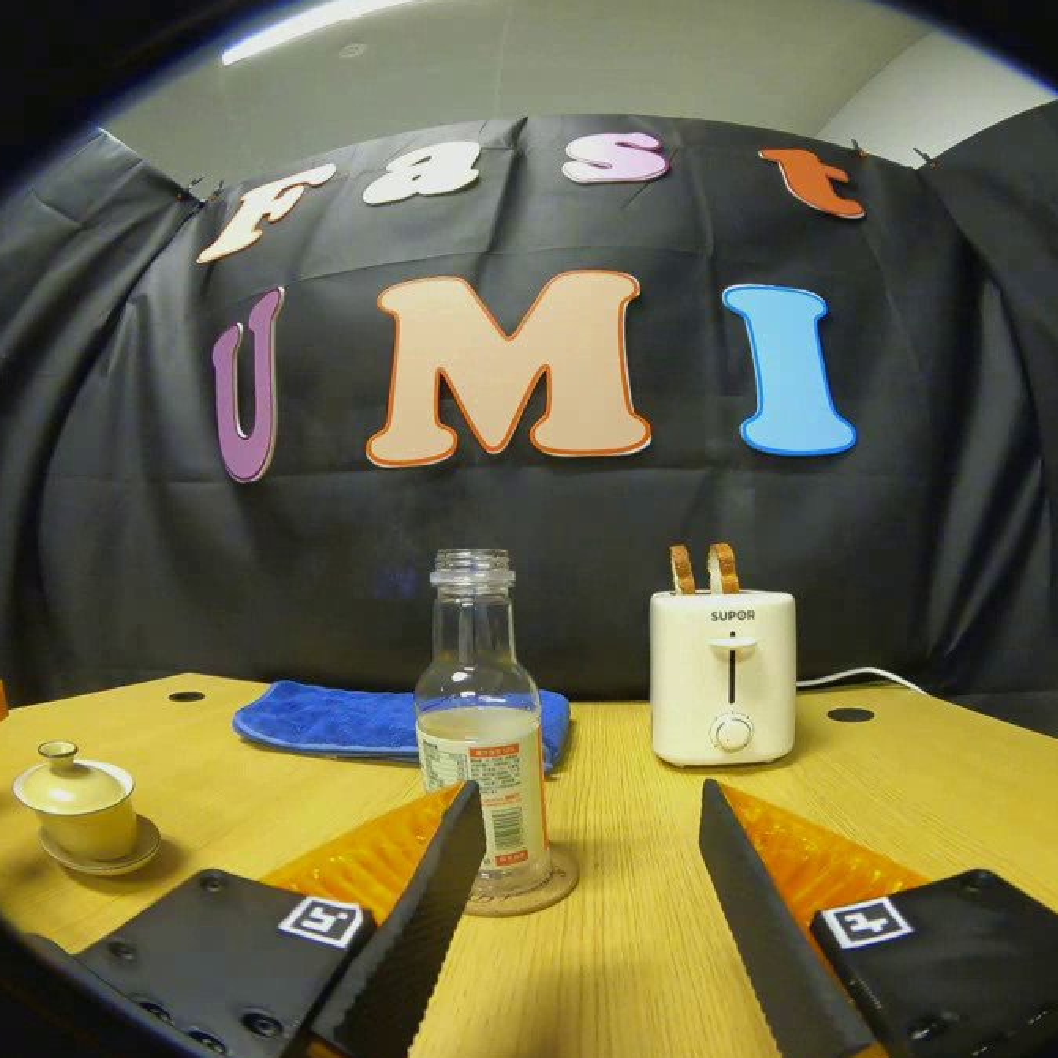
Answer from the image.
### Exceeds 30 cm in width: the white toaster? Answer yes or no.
No.

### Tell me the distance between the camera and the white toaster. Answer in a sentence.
From where the picture was taken, the white toaster is about 38 cm away.

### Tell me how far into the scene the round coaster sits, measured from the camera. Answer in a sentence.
The picture puts the round coaster at a depth of 20 cm.

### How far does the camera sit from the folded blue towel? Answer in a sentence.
From the viewpoint of this photo, the folded blue towel is 42 cm away.

